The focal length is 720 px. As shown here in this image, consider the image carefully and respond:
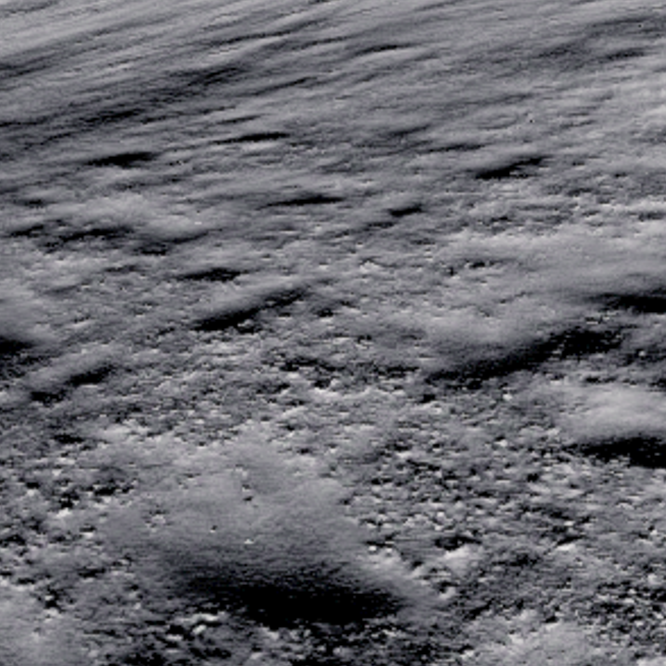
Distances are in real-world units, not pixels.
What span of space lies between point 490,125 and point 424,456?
6790mm

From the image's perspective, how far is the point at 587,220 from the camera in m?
7.77

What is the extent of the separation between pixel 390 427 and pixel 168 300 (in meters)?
2.83

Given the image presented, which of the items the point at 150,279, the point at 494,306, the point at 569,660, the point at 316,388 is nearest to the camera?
the point at 569,660

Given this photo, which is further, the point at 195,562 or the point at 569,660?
the point at 195,562

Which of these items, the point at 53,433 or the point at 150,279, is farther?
the point at 150,279

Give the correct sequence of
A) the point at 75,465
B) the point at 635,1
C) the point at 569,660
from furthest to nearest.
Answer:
1. the point at 635,1
2. the point at 75,465
3. the point at 569,660

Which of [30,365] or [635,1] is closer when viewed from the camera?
[30,365]

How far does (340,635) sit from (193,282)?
171 inches

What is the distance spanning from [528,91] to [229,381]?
7.83 metres

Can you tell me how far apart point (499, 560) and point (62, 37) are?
31860 mm

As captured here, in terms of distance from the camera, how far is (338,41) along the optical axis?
16146 mm

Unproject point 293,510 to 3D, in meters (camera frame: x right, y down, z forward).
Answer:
(-0.26, 1.09, 4.44)

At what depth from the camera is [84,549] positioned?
414cm

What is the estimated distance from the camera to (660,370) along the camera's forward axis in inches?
222

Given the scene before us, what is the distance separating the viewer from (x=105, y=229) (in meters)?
8.70

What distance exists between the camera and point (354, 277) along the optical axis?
7056 mm

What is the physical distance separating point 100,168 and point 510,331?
741 centimetres

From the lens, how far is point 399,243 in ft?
25.0

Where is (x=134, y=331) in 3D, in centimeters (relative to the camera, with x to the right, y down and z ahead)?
(-181, -1, 638)

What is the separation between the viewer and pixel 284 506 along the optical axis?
4467 millimetres

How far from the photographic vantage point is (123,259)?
7863 mm

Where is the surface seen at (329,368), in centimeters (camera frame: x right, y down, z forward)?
(-6, 28, 575)
